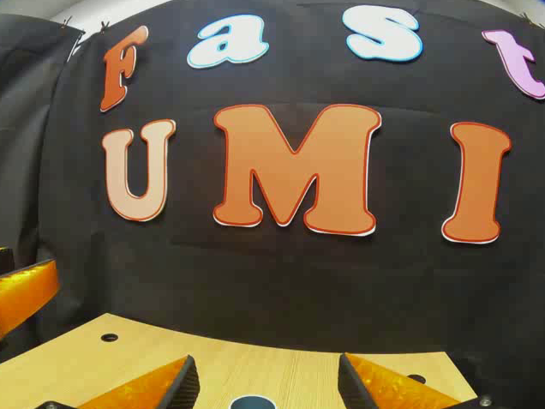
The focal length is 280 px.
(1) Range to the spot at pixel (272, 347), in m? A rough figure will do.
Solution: approximately 0.69 metres
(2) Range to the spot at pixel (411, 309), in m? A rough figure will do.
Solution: approximately 0.59 metres
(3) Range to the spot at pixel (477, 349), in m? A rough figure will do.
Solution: approximately 0.53 metres
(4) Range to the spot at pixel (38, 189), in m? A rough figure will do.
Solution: approximately 0.74 metres
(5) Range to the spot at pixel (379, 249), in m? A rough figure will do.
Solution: approximately 0.61 metres
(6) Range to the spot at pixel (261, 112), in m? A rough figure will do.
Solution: approximately 0.67 metres
